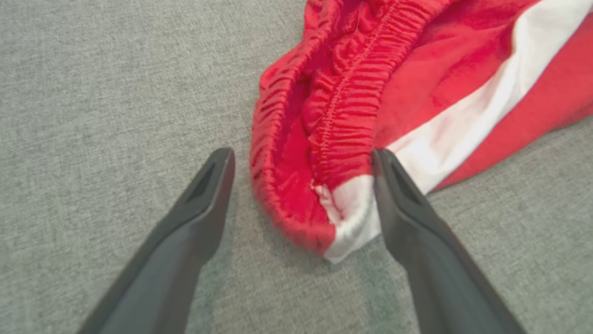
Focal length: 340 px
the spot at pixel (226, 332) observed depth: 0.100 metres
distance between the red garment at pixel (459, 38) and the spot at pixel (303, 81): 0.073 metres
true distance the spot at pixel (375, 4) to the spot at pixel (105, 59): 0.116 metres
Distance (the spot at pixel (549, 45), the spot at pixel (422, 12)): 0.048 metres
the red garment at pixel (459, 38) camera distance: 0.140 metres
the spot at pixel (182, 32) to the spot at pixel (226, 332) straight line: 0.122 metres
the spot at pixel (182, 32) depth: 0.147 metres
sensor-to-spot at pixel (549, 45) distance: 0.121 metres
